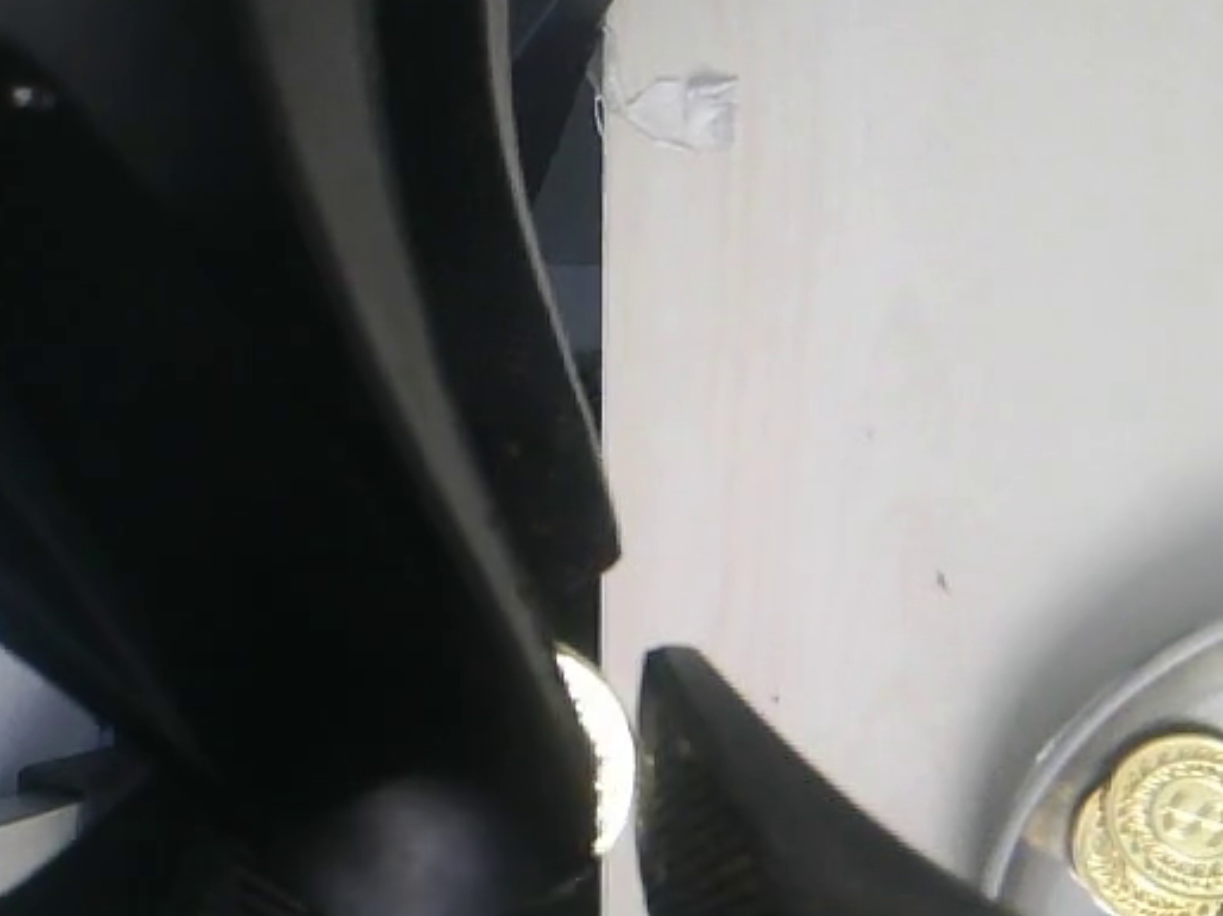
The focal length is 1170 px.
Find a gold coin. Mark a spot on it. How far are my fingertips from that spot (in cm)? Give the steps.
Where the fingertips would meet: pixel (473, 742), depth ≈ 12.0 cm
Gold coin: pixel (1167, 781), depth ≈ 24.8 cm
Ahead = object depth - fingertip depth = 24.8 - 12.0 = 12.8 cm
Right of the fingertips ≈ 14.7 cm
Down from the fingertips ≈ 4.4 cm
Total distance = √(ahead² + right² + down²) = √(12.8² + 14.7² + 4.4²) = 20.0 cm
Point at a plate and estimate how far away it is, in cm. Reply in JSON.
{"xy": [1171, 695], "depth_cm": 25.1}
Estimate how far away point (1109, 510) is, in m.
0.268
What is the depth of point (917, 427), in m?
0.289
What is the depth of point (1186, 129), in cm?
27.0
